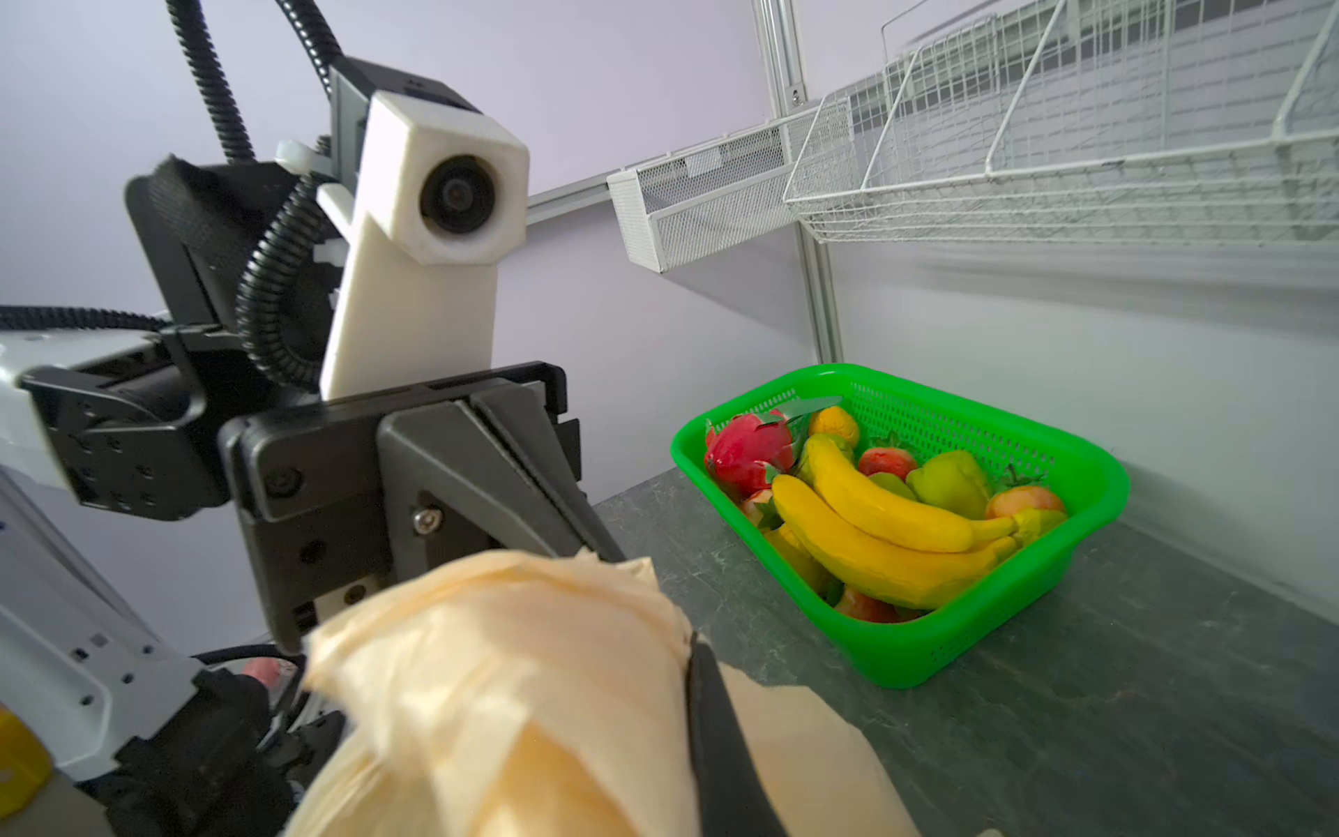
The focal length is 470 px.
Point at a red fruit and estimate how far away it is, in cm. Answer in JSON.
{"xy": [750, 448], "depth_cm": 52.4}
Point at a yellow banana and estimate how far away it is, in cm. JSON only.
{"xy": [886, 515], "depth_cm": 34.7}
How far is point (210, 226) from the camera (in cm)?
15.1
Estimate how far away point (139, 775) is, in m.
0.293
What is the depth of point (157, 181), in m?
0.152
